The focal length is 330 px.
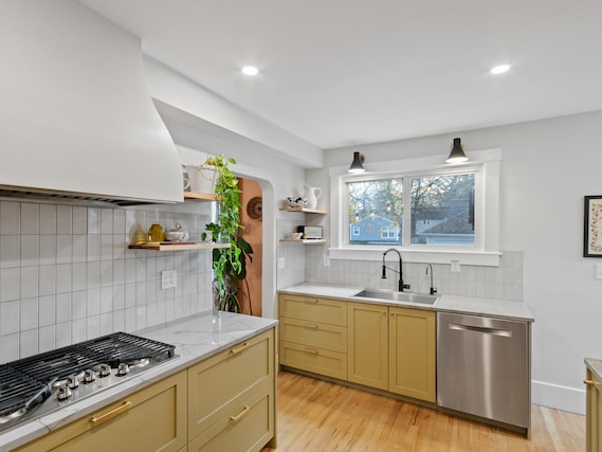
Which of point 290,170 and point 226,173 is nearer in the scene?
point 226,173

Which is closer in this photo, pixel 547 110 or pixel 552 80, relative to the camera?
pixel 552 80

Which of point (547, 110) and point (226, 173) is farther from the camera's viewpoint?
point (547, 110)

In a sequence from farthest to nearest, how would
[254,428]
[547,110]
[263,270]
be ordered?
[263,270]
[547,110]
[254,428]

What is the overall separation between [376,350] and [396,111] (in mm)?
2050

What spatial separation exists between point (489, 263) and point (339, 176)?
1743mm

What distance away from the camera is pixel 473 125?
9.82 feet

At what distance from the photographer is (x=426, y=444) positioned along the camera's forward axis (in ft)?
7.57

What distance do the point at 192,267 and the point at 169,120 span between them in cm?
104

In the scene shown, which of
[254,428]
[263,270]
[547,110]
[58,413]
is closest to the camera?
[58,413]

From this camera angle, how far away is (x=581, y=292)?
2704 mm

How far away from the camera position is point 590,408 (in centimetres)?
161

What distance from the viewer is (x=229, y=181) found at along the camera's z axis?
2215mm

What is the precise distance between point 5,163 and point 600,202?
3.67 meters

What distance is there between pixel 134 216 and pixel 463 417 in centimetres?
286

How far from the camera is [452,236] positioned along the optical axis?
10.8 ft

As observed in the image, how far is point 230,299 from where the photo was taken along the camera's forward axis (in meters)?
3.96

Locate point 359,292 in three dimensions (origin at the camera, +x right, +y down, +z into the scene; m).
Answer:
(0.59, 0.68, 3.35)

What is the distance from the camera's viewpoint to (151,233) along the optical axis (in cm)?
199

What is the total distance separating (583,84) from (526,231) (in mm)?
1200

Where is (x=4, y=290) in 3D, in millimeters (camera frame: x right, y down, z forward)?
(-1299, 283, 1409)

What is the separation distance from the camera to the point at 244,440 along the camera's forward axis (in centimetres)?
196

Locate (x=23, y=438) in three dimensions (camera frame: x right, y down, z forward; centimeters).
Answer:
(-84, 65, 98)
